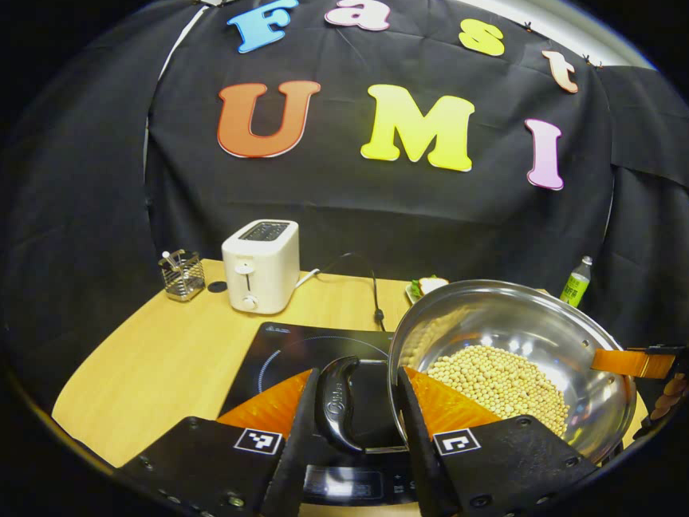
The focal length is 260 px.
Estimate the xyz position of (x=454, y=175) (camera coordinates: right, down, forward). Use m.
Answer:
(0.329, -0.286, 0.681)

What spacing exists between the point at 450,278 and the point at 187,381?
0.775 meters

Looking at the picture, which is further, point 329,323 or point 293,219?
point 293,219

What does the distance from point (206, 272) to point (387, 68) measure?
88.2cm

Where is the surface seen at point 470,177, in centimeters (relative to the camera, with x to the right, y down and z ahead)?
(37.9, -28.4, 67.4)

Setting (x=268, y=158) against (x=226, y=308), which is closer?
(x=226, y=308)

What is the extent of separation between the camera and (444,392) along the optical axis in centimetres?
10.2

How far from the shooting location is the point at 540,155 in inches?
23.72

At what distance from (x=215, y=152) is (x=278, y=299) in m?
0.559

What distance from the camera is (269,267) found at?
46.3 cm

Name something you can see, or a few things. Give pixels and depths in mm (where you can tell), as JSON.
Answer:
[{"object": "white toaster", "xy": [260, 265], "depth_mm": 455}, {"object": "steel pot", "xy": [536, 329], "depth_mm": 232}, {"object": "black induction cooktop", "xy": [304, 349], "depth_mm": 372}, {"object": "wire holder", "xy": [183, 275]}]

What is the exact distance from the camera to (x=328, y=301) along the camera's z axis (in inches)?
23.35

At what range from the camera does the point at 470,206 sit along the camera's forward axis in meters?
0.701

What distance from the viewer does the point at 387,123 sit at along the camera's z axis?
0.645m

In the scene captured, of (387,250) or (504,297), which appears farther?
(387,250)

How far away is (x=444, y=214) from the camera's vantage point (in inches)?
28.29

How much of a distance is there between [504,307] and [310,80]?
808 millimetres

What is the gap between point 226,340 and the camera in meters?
0.408
